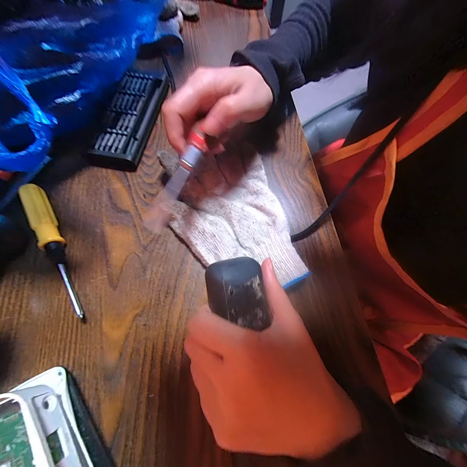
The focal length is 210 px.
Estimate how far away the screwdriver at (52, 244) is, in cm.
20.5
